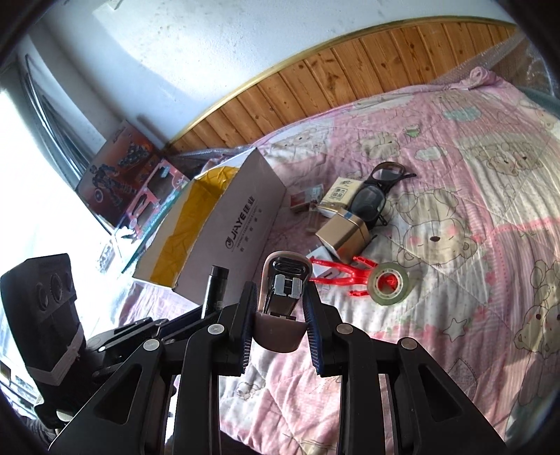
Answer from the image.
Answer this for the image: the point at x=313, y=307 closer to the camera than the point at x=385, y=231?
Yes.
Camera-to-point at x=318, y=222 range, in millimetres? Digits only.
355
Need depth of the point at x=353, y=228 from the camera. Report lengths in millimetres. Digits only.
252
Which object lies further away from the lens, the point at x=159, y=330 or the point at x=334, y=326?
point at x=159, y=330
